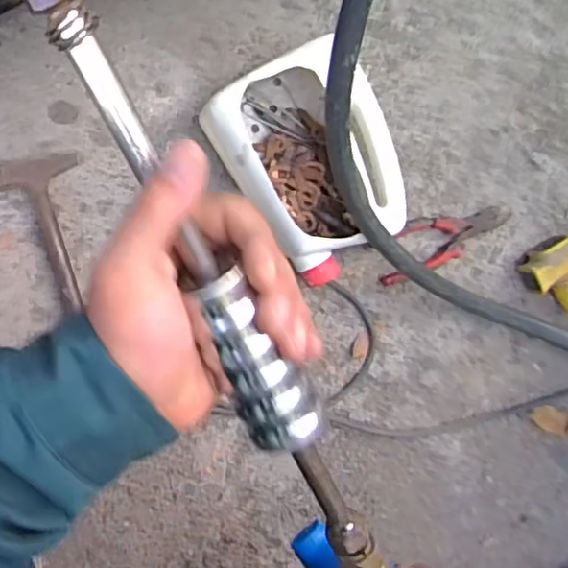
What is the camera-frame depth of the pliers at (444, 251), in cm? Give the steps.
Opposite edges: (381, 283), (509, 212)
Actual span parallel to the image plane ≈ 17.4 cm
Span in pixels = √((509 − 381)² + (283 − 212)²) = 146 px
Focal length ≈ 630 px
Depth = focal length × actual span ÷ span in pixels = 630 × 17.4 ÷ 146 = 75.1 cm
